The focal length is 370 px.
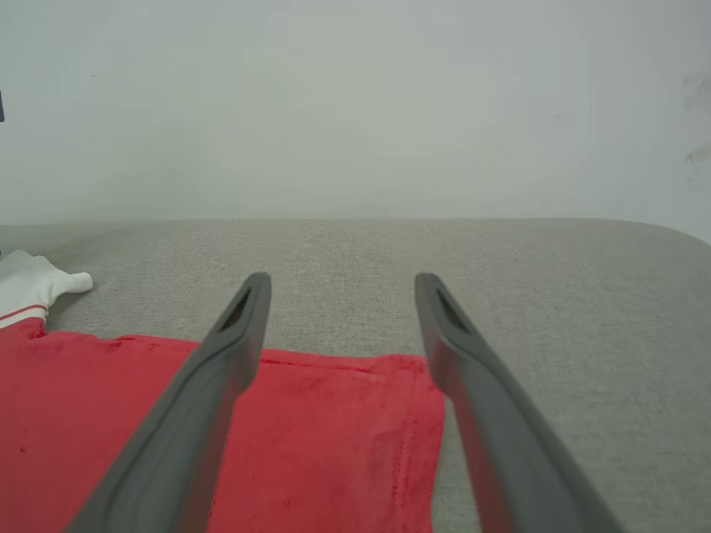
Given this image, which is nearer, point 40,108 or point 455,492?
point 455,492

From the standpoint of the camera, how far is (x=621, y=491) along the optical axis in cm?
16.7

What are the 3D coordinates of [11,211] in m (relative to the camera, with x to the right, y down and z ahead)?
(-0.667, -0.107, 0.651)

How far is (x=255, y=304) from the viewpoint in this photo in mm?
91

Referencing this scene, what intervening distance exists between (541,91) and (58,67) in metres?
0.683

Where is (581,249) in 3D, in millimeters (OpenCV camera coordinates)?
(206, -16, 340)

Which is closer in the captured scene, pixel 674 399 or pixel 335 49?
pixel 674 399

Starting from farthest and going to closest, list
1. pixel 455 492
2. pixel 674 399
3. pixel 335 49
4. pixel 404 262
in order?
pixel 335 49 > pixel 404 262 > pixel 674 399 > pixel 455 492

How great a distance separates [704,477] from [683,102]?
50.0cm

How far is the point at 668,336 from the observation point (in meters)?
0.246

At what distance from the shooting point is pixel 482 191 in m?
0.554

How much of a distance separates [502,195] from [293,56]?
356 millimetres

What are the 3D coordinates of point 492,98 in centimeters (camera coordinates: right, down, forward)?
(18.0, -22.1, 48.2)

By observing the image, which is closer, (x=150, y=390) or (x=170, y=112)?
(x=150, y=390)

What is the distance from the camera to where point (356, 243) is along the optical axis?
1.165ft

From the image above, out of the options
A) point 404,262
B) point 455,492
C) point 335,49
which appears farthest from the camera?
point 335,49

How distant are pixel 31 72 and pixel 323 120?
453 mm

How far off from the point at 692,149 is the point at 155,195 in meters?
0.810

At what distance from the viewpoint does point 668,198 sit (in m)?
0.538

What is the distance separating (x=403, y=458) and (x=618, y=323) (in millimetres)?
184

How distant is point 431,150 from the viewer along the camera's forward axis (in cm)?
52.5

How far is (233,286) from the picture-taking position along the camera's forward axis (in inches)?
11.71

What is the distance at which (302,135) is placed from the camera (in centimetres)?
52.7
